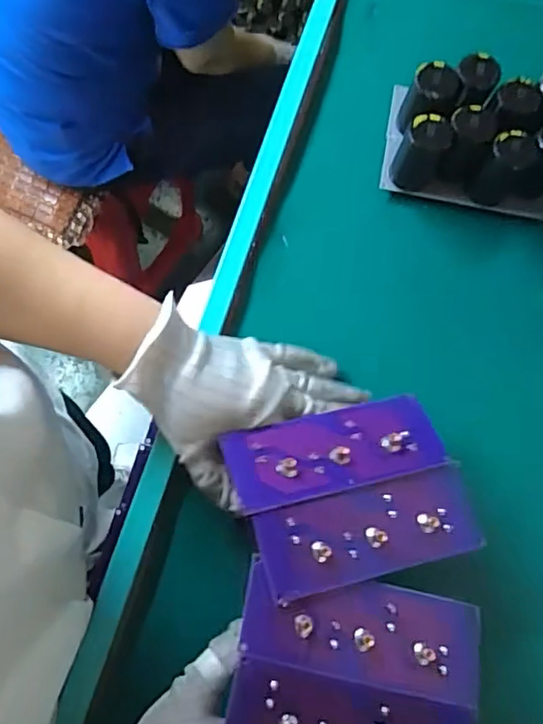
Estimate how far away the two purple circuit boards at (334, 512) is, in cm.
36.1
